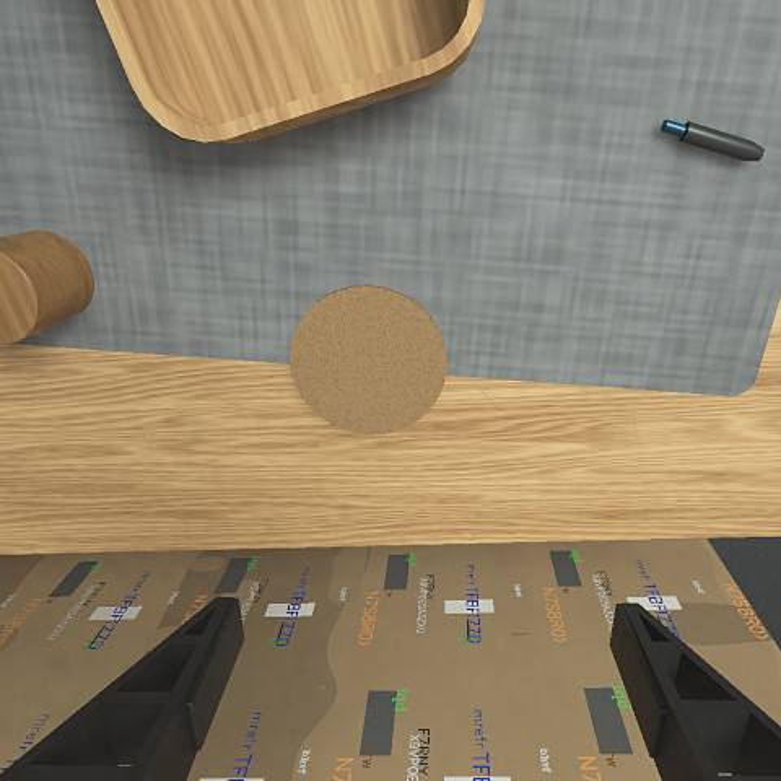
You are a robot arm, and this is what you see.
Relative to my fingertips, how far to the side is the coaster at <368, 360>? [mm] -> 35 mm to the left
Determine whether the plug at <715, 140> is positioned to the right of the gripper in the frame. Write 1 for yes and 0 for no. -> 1
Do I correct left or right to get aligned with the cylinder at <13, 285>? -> left
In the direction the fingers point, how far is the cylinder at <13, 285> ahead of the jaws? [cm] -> 14.8 cm
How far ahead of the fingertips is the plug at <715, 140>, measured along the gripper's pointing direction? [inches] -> 7.1 in
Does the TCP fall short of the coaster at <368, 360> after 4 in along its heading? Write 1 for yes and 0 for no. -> 1
